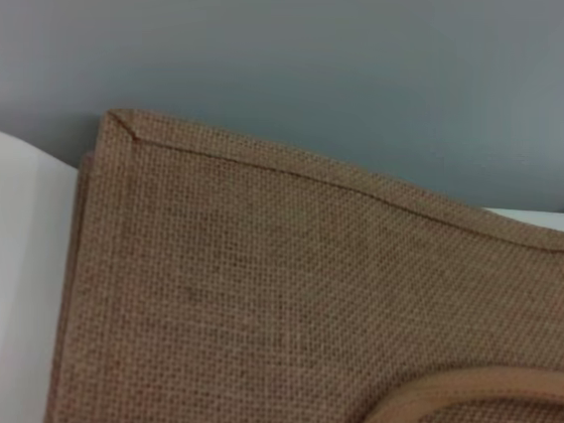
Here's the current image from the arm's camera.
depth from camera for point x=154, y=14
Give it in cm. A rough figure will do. 22cm
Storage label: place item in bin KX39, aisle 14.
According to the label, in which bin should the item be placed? The item should be placed in bin KX39.
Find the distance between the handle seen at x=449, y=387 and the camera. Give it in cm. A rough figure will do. 24cm
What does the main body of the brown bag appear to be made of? It appears to be made of a coarse woven fabric such as burlap or jute.
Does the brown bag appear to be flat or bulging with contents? The brown bag appears to be flat.
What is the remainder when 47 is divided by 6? The remainder is 5
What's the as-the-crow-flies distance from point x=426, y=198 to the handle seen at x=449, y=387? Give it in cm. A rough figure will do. 9cm
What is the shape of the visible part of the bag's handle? A curved arch
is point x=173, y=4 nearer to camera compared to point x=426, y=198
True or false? true
